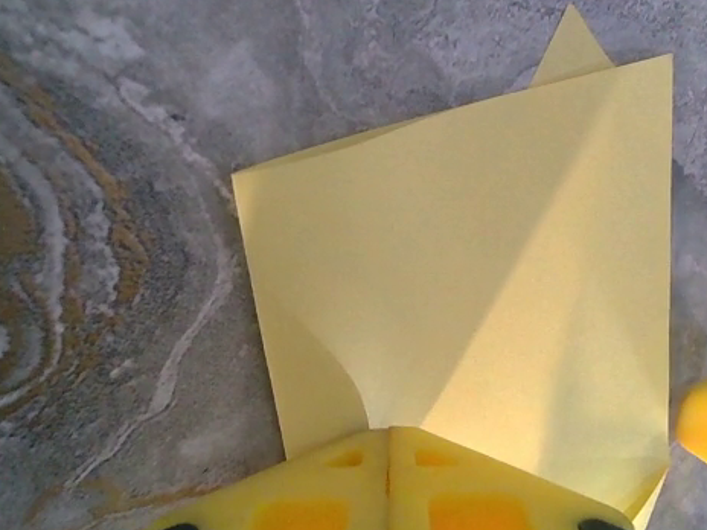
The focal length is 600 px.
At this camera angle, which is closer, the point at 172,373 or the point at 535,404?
the point at 172,373

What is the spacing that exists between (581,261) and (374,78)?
61 mm

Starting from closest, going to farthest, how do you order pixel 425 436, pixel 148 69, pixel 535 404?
pixel 148 69 < pixel 425 436 < pixel 535 404

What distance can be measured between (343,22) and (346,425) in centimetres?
5.6

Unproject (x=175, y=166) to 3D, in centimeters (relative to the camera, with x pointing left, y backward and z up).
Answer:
(1.9, -6.6, 1.1)

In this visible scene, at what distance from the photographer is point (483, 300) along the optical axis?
0.329 feet

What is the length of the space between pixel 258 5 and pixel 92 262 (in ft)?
0.111

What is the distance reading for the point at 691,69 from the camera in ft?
0.414

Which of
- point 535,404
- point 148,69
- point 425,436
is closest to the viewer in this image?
point 148,69

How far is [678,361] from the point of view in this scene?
15.6 centimetres

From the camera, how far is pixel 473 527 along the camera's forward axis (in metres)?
0.072

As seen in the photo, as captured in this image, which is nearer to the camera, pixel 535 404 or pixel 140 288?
pixel 140 288

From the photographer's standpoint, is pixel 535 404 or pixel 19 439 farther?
pixel 535 404

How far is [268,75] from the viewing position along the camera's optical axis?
0.070 metres

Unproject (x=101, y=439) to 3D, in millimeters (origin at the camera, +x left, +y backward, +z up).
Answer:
(28, -68, -19)

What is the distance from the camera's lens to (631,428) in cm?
14.3

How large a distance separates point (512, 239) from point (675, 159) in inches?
2.26

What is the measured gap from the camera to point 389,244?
8.6cm

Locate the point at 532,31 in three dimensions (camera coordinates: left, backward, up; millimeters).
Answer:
(-29, -94, 38)

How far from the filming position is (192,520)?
67 millimetres

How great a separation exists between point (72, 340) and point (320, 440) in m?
0.038

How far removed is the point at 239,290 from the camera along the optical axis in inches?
2.92

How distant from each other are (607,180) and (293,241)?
7.0cm
